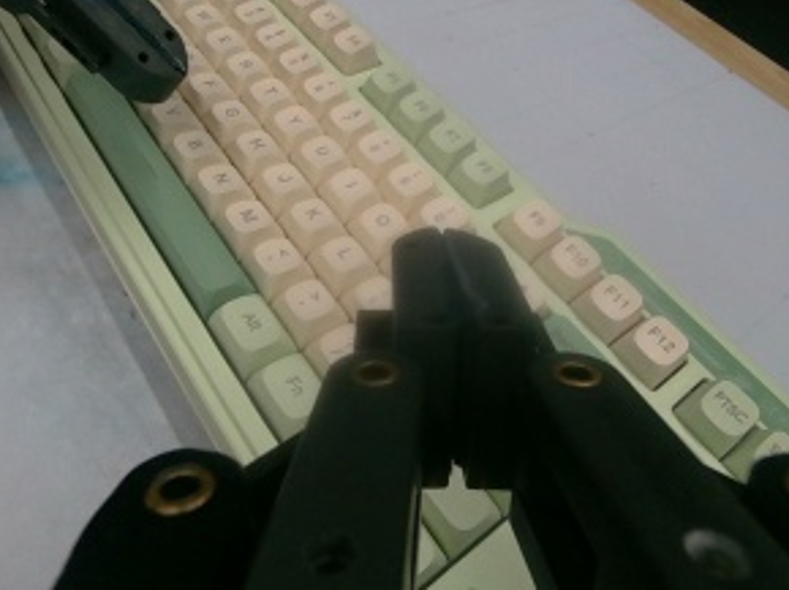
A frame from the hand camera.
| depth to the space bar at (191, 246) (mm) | 184 |
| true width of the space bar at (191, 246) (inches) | 0.7 |
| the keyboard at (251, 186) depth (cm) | 20.9 |
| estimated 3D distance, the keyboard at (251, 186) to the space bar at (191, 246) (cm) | 3.5 |
